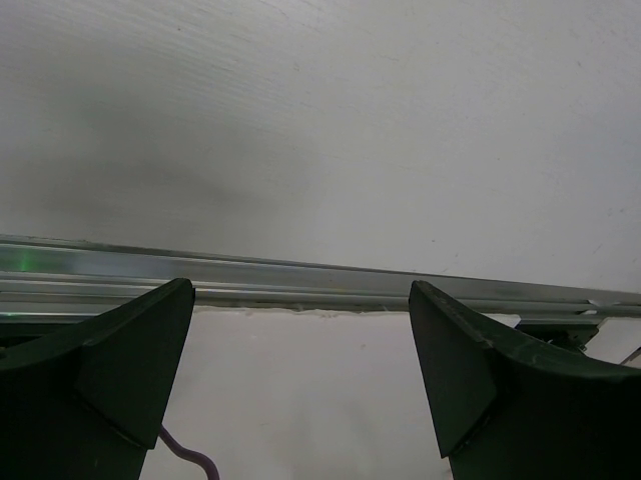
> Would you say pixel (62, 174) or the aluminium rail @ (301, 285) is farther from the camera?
the aluminium rail @ (301, 285)
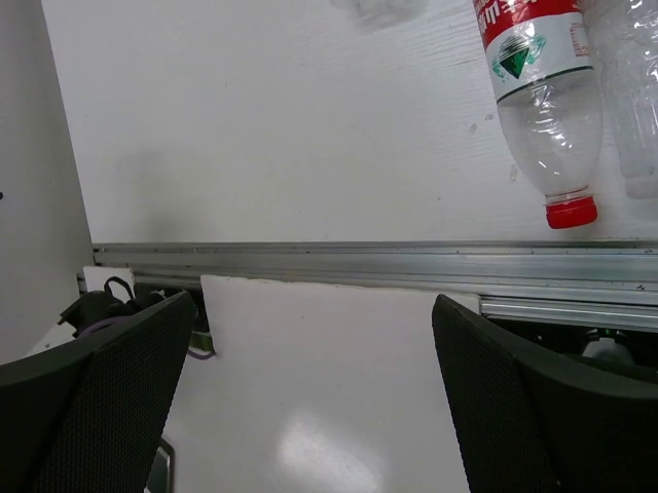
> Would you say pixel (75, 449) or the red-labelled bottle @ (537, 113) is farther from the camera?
the red-labelled bottle @ (537, 113)
